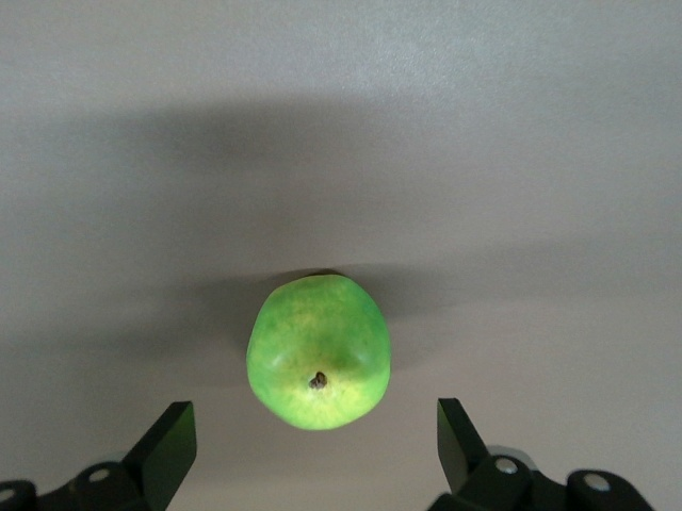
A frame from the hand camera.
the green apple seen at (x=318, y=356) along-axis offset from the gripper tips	3.3 centimeters
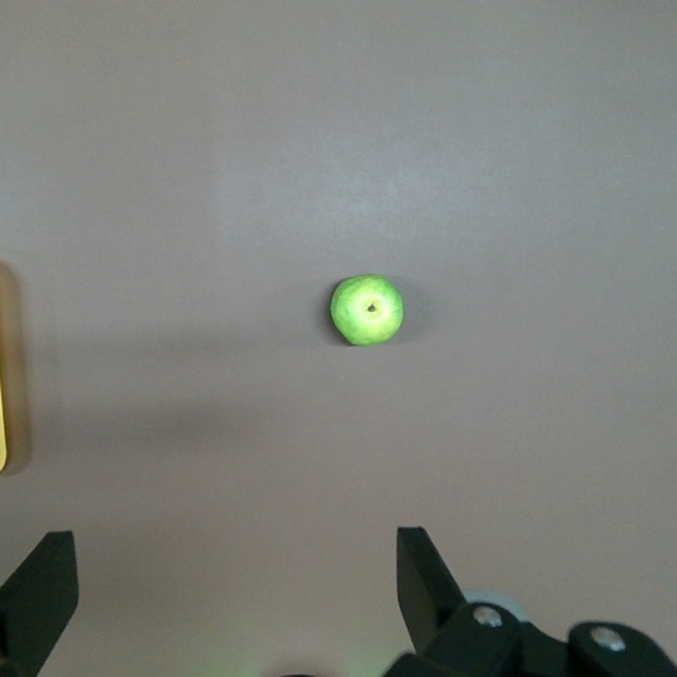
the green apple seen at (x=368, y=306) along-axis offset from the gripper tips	41.3 centimeters
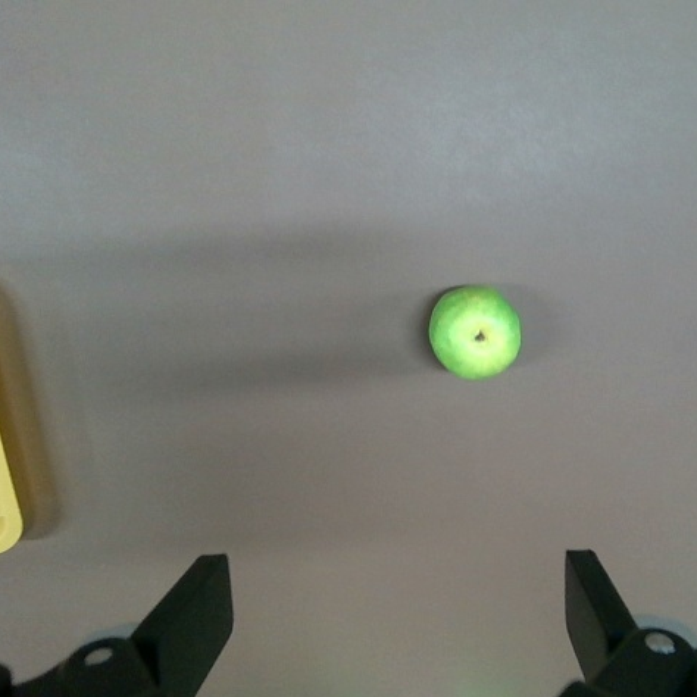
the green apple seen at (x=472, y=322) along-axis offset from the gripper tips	30.0 centimeters
